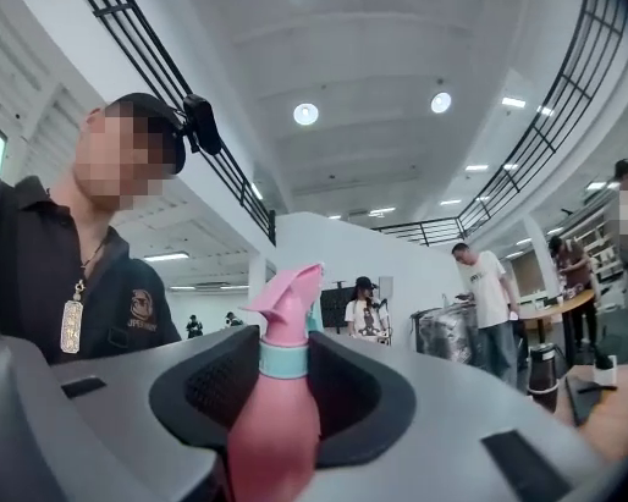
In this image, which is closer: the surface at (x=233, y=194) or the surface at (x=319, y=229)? The surface at (x=233, y=194).
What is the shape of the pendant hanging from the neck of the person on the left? The pendant is a long, narrow rectangle.
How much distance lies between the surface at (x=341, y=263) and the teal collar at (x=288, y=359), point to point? Around 3.75 m.
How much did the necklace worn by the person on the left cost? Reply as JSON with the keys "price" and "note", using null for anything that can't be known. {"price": null, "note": "The photo does not show what the necklace cost."}
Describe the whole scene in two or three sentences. A pink spray bottle with a light teal ring stands in the foreground, between the dark pads of a grey gripper. A person in a dark shirt and black cap is close by on the left, and several other people are standing further back. The setting is a large white indoor space with ceiling lights and black railings along an upper level.
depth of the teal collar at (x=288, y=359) Around 0.08 m.
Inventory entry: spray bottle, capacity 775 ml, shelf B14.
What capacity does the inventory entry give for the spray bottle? The entry gives a capacity of 775 ml.
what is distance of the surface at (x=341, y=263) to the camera Around 3.79 m.
